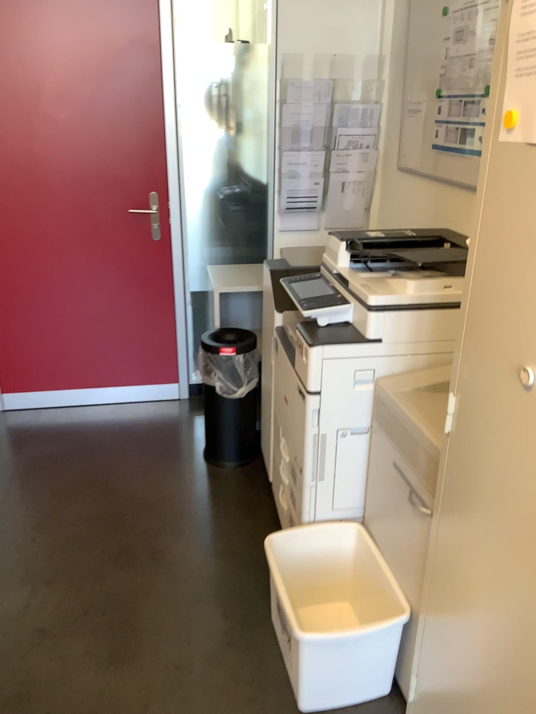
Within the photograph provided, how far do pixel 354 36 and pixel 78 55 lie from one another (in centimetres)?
129

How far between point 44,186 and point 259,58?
3.95 feet

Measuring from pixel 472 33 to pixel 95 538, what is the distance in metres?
2.25

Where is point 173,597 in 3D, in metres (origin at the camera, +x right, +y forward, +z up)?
(-0.32, 2.00, -0.84)

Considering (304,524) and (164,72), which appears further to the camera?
(164,72)

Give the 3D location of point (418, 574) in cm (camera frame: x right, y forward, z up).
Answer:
(39, 152, -58)

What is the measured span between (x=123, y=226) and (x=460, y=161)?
1659mm

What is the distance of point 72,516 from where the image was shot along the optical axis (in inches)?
94.1

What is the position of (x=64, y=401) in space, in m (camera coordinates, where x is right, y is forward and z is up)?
(-1.12, 3.28, -0.29)

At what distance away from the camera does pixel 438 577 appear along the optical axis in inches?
53.5

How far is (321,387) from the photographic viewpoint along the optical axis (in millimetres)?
1744

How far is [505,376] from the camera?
993 mm

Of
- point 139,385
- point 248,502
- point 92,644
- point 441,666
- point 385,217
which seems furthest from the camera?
point 139,385

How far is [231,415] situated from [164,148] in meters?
1.34

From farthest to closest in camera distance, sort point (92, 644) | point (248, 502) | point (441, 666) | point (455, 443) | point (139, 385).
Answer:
1. point (139, 385)
2. point (248, 502)
3. point (92, 644)
4. point (441, 666)
5. point (455, 443)

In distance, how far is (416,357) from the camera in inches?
69.1

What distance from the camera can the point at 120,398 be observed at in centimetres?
333

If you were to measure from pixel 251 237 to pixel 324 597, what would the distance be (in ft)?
6.36

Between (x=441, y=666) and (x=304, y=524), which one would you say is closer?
(x=441, y=666)

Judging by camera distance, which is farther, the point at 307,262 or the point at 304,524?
the point at 307,262

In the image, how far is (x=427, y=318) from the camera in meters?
1.74

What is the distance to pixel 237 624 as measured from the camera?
190 cm

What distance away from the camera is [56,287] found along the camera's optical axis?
3.05 m
